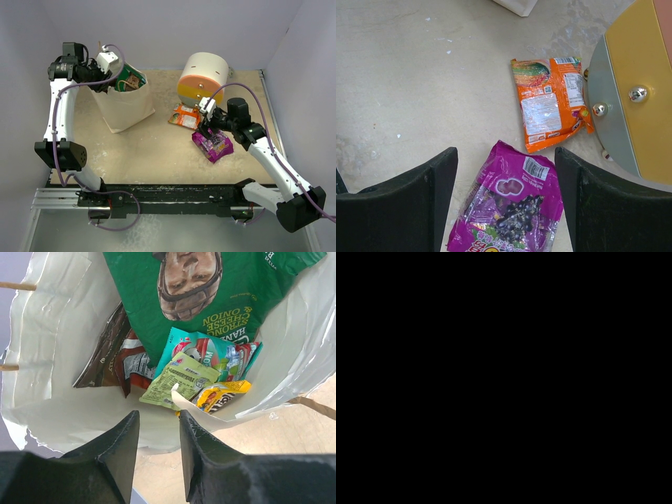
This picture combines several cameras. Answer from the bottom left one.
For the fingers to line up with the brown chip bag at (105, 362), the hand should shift 77 mm to the left.
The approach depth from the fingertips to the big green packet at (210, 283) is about 148 mm.
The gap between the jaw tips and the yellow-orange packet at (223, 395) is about 170 mm.
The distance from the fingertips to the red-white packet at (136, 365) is 209 mm.
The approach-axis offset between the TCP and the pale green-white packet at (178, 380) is 117 mm.
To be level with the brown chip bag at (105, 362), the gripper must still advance 117 mm.
